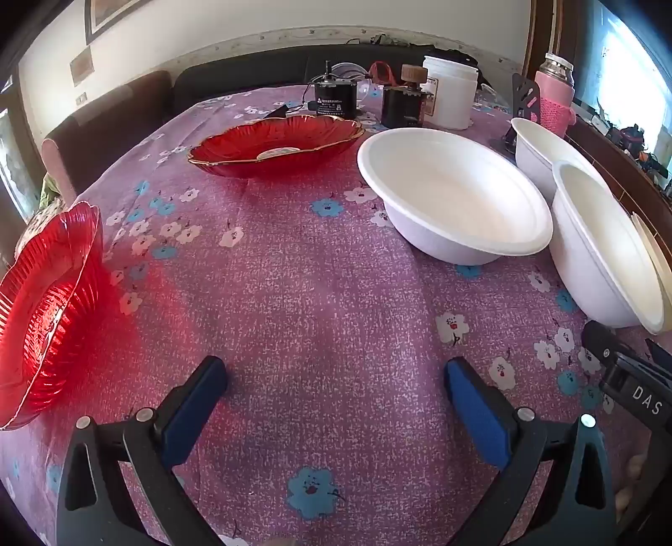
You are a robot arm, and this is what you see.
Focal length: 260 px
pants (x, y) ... pants not found
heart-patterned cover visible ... no
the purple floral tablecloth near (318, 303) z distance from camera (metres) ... 0.152
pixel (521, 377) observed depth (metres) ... 0.120
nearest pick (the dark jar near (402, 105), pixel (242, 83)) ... dark jar near (402, 105)
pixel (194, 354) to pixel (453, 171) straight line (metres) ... 0.243
